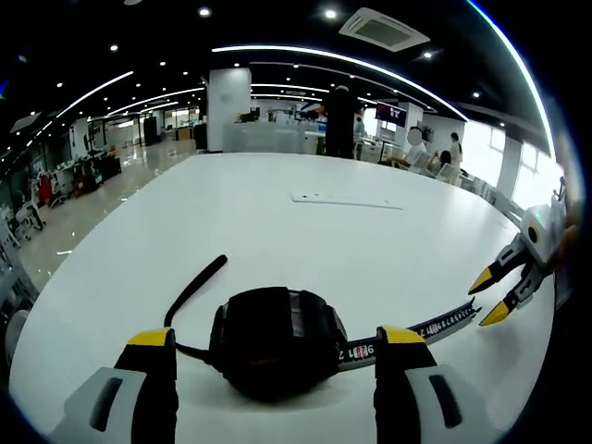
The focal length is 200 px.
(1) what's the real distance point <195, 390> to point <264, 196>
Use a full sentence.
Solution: The direct distance between point <195, 390> and point <264, 196> works out to 378 mm.
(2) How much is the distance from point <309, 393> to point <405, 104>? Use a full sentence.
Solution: A string stretched from point <309, 393> to point <405, 104> would measure 7132 mm.
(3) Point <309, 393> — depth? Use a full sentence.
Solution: The camera depth at point <309, 393> is 116 mm.
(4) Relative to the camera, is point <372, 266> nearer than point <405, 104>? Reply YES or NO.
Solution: YES
